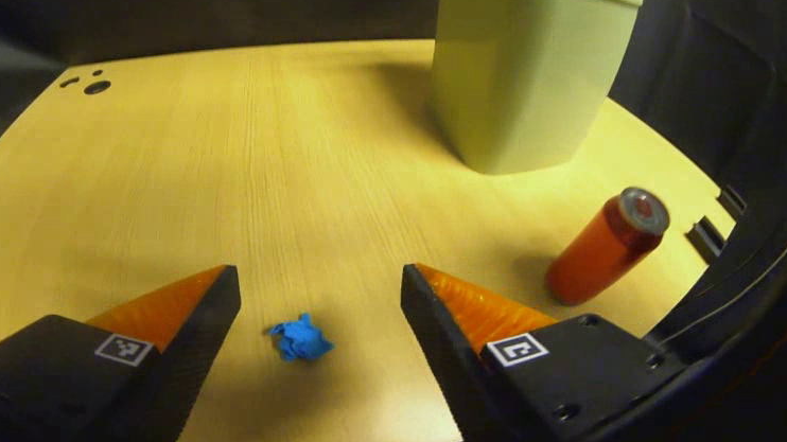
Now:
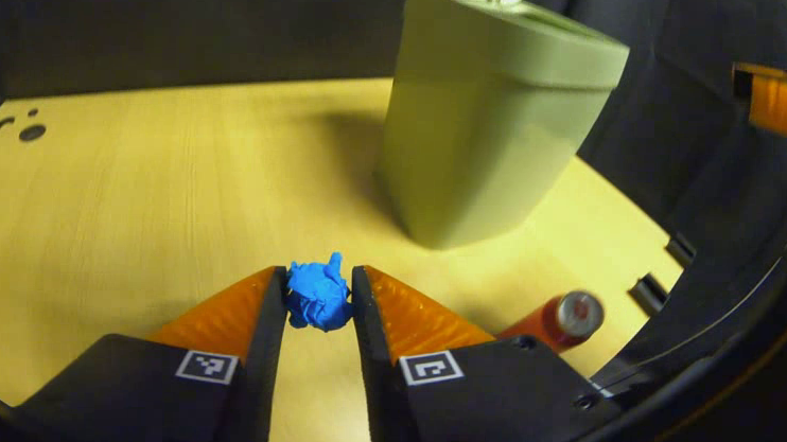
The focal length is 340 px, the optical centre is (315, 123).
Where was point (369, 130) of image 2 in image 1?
[419, 75]
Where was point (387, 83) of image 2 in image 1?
[433, 40]
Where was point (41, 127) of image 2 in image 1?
[106, 83]
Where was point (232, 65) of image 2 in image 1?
[288, 24]
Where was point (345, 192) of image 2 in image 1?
[398, 124]
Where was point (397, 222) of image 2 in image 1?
[449, 148]
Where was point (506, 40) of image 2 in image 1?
out of view
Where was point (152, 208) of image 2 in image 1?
[211, 137]
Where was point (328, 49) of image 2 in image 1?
[377, 8]
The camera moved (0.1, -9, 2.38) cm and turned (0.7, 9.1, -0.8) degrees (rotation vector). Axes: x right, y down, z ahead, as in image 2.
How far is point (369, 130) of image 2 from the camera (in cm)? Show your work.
Same point in image 1: (419, 75)
Lens distortion: too large to triangulate
Depth ~ 55.6 cm
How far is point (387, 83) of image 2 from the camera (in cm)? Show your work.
Same point in image 1: (433, 40)
Lens distortion: too large to triangulate
Depth ~ 71.9 cm
